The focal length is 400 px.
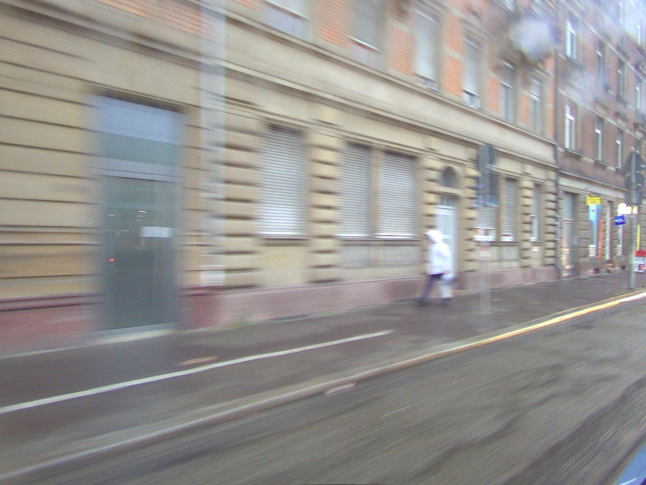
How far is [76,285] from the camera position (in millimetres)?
5419

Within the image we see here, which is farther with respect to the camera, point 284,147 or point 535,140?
point 535,140

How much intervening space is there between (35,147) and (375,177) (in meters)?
6.01

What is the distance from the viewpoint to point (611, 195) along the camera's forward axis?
1792 centimetres

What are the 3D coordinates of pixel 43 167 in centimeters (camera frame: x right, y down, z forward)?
(-349, -90, 520)

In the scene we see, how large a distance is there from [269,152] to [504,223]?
851 centimetres

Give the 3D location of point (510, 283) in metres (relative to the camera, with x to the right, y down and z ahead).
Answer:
(5.84, 1.22, 12.20)

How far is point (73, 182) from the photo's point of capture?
538cm

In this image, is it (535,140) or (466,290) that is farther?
(535,140)

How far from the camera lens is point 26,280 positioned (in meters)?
5.13

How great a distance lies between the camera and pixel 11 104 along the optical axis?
5.01 meters

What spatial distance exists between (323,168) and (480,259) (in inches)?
244

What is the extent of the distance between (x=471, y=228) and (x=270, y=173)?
249 inches

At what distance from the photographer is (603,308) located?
9019mm

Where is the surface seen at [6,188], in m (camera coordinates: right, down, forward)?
(-3.77, -0.63, 4.98)

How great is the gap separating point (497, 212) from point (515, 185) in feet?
4.81

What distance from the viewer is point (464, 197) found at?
10.9 m

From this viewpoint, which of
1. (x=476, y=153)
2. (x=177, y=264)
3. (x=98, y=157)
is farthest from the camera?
(x=476, y=153)

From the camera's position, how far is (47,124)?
5.22 m

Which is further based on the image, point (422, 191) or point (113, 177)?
point (422, 191)

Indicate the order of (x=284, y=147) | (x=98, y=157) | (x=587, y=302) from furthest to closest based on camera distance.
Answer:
(x=587, y=302)
(x=284, y=147)
(x=98, y=157)

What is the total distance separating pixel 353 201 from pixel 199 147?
11.6 feet

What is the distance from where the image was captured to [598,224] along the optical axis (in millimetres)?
17748
